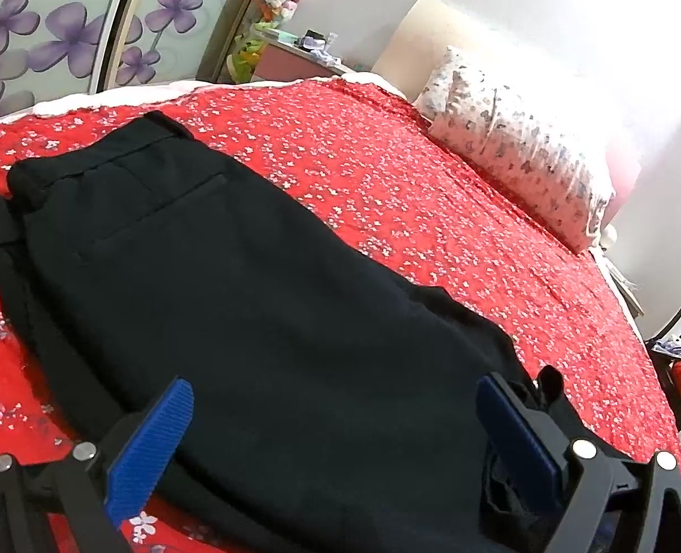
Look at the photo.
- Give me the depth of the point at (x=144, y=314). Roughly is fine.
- 15 cm
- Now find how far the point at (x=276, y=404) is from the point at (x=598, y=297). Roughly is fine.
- 101 cm
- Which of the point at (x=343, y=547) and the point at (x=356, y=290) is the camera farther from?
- the point at (x=356, y=290)
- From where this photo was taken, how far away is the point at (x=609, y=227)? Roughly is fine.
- 147 cm
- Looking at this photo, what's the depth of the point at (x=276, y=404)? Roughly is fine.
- 16 cm
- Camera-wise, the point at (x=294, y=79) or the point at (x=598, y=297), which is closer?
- the point at (x=598, y=297)
